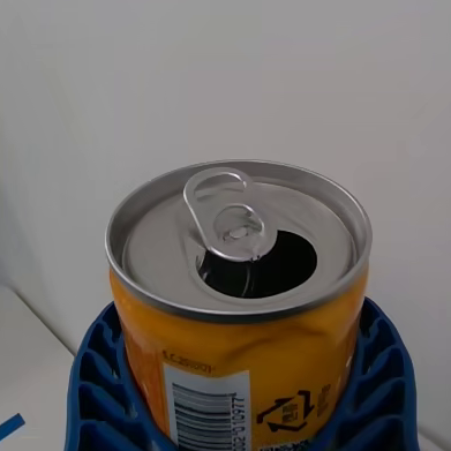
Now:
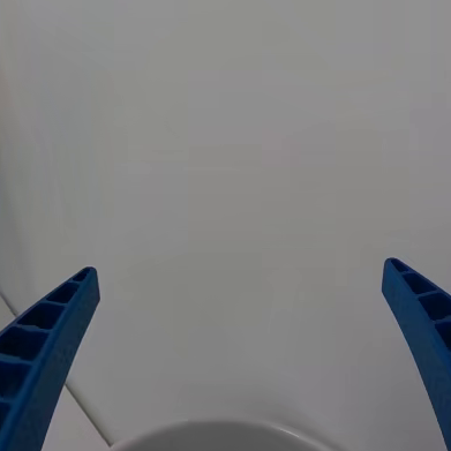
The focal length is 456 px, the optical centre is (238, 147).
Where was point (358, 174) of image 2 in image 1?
[371, 74]
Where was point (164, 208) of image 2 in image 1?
[153, 166]
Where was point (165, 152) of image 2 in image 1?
[143, 101]
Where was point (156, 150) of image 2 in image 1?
[133, 101]
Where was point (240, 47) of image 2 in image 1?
out of view
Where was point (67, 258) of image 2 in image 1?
[68, 243]
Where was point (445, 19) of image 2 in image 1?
out of view
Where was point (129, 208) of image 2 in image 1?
[118, 174]
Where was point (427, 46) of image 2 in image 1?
out of view
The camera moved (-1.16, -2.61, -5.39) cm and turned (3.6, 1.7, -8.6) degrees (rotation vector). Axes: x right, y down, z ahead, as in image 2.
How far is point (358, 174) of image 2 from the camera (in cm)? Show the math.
Same point in image 1: (371, 74)
Lens distortion: small
With the camera's turn undone = (371, 74) rotated by (-3.6, -1.7, 8.6) degrees = (363, 123)
Parallax in y = 123 - 174 = -51 px
Pixels from centre = 123 - 147 = -24 px
Depth = (focal length * move down - pixels from centre * move ahead) / parallax = (456 * (-2.61) - (-24) * (-5.39)) / (-51) = (-1190.16 - 129.36) / (-51) = -1319.52 / (-51) = 25.9 cm
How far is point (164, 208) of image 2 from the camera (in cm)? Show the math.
Same point in image 1: (153, 166)
Lens distortion: small
With the camera's turn undone = (153, 166) rotated by (-3.6, -1.7, 8.6) degrees = (135, 181)
Parallax in x = 135 - 164 = -29 px
Pixels from centre = 135 - 238 = -103 px
Depth = (focal length * move right - pixels from centre * move ahead) / parallax = (456 * (-1.16) - (-103) * (-5.39)) / (-29) = (-528.96 - 555.17) / (-29) = -1084.13 / (-29) = 37.4 cm
